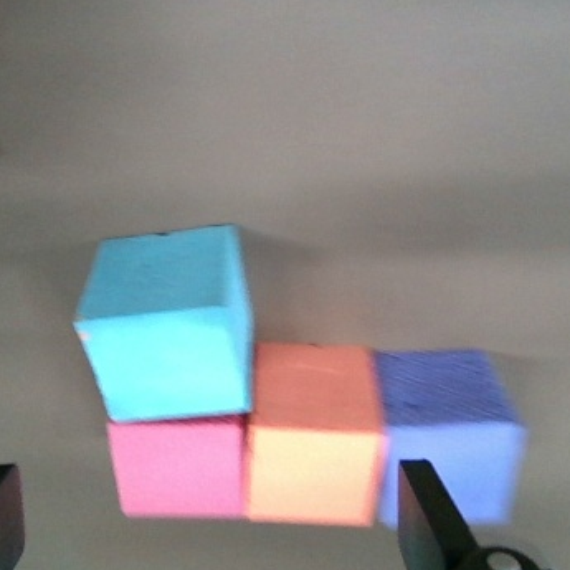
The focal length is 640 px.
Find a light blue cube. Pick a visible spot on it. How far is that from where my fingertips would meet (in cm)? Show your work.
Where the fingertips would meet: at (212, 469), depth ≈ 16.4 cm
Light blue cube: at (166, 321), depth ≈ 24.8 cm
Forward = object depth − fingertip depth = 24.8 − 16.4 = 8.4 cm
Right of the fingertips ≈ -2.4 cm
Down from the fingertips ≈ -2.7 cm
Straight-line distance = √(forward² + right² + down²) = √(8.4² + (-2.4)² + (-2.7)²) = 9.1 cm
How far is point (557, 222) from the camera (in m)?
0.292
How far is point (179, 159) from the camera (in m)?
0.278
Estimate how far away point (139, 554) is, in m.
0.448
